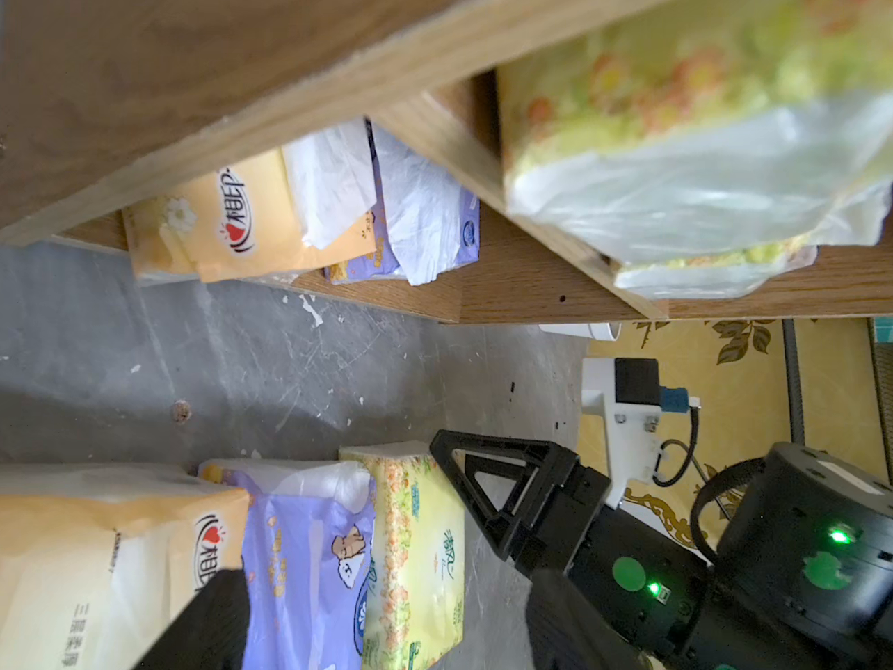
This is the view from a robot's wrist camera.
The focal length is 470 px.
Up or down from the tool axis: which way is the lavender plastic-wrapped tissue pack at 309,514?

Move the gripper down.

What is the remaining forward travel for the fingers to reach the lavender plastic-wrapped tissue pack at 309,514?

Roughly 0.095 meters.

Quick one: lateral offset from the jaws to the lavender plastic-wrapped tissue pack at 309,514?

0.033 meters left, approximately.

